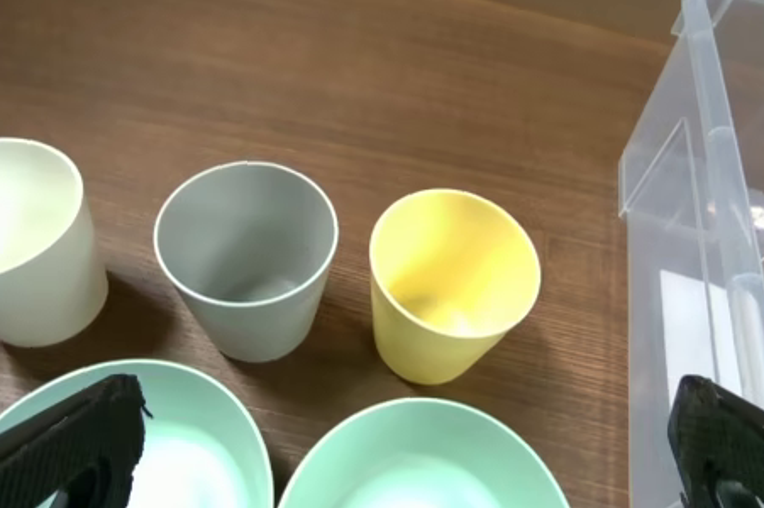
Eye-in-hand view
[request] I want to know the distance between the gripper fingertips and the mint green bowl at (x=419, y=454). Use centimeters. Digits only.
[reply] 19
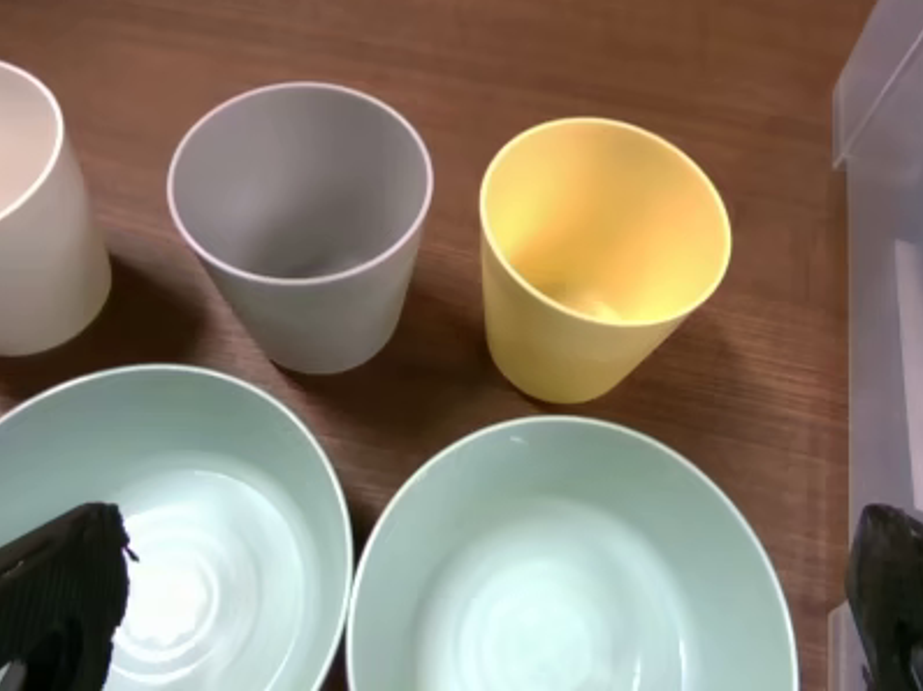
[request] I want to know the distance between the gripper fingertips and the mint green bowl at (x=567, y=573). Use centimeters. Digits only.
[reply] 17
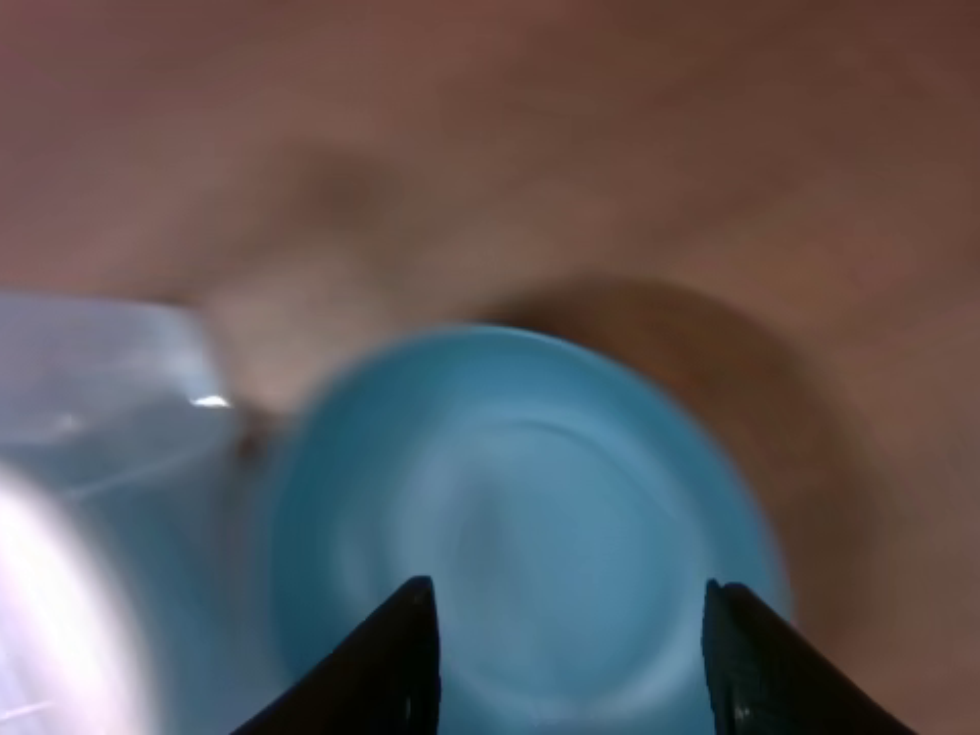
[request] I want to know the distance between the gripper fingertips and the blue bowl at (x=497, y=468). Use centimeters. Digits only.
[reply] 18
